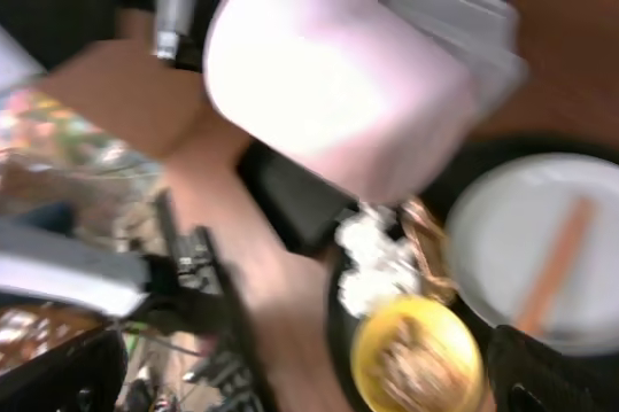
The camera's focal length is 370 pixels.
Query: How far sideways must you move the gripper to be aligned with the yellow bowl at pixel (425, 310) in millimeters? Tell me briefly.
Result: Roughly 124 mm to the right.
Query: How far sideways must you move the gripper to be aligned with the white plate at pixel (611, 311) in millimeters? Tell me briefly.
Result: Roughly 262 mm to the right.
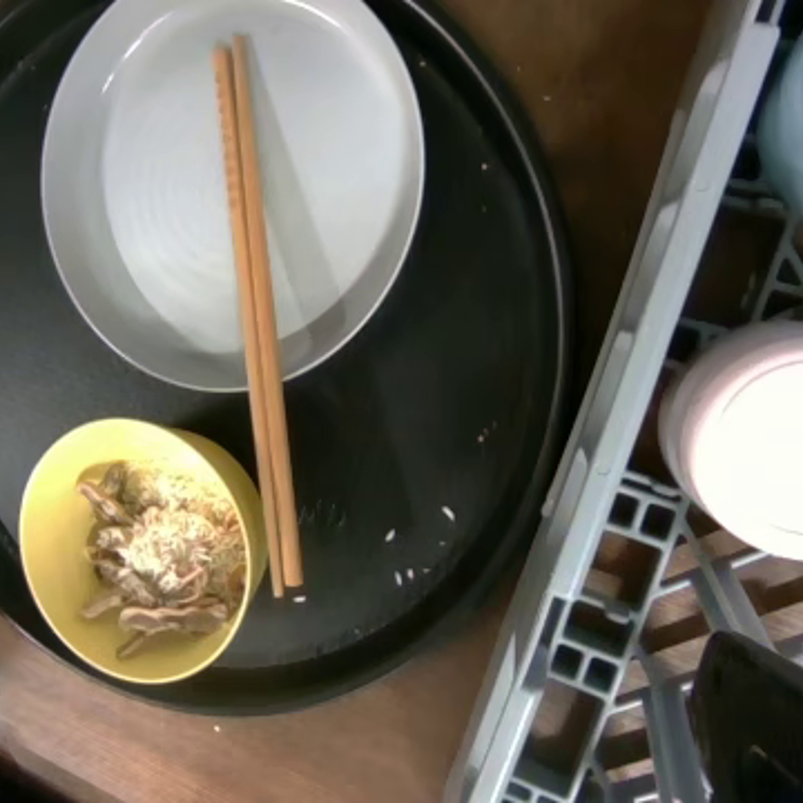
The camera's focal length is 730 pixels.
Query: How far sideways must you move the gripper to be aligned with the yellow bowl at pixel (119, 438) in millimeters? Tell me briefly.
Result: Roughly 99 mm to the left.
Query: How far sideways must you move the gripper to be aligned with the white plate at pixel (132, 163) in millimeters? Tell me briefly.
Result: Roughly 99 mm to the left.
